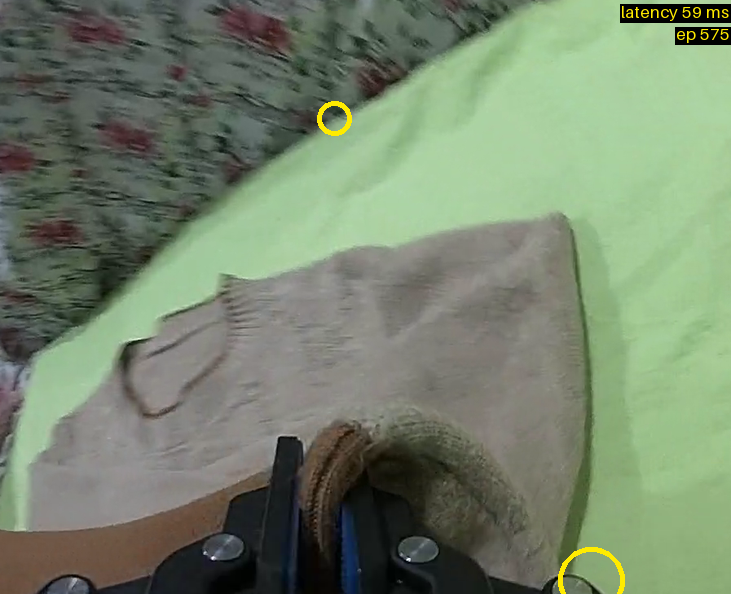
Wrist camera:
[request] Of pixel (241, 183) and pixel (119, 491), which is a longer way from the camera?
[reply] pixel (241, 183)
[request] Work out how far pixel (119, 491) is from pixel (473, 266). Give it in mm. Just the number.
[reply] 265
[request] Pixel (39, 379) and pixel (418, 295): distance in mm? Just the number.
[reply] 543
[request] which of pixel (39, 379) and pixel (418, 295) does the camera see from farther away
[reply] pixel (39, 379)
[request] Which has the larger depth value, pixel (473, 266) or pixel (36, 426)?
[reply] pixel (36, 426)
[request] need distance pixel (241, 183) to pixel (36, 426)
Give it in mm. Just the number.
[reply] 385
